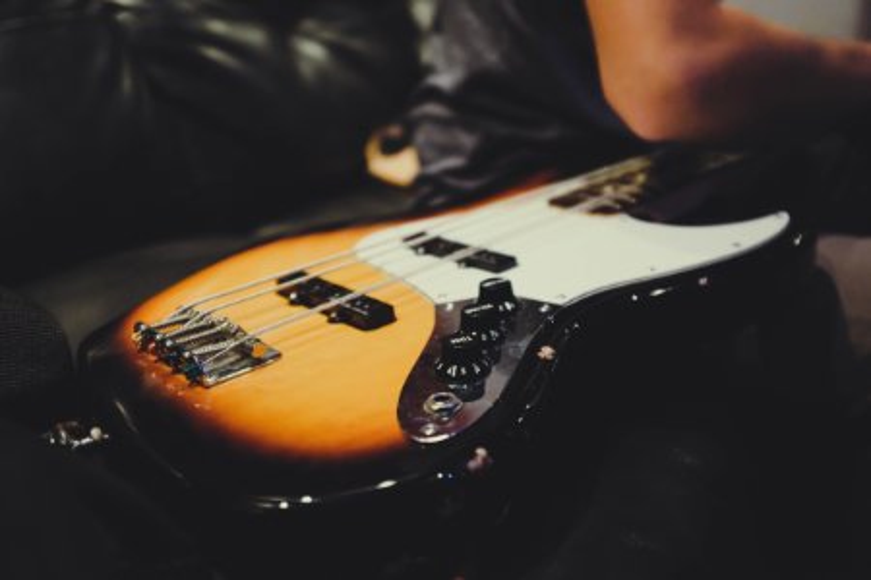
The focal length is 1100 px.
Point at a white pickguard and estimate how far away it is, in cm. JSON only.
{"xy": [562, 248], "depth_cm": 66.1}
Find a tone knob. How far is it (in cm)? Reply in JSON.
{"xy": [463, 360], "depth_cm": 52.1}
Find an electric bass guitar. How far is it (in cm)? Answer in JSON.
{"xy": [420, 327], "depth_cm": 57.9}
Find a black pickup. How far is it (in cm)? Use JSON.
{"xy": [343, 304], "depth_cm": 59.8}
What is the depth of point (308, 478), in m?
0.470
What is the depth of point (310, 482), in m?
0.468
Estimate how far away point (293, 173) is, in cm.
96.7
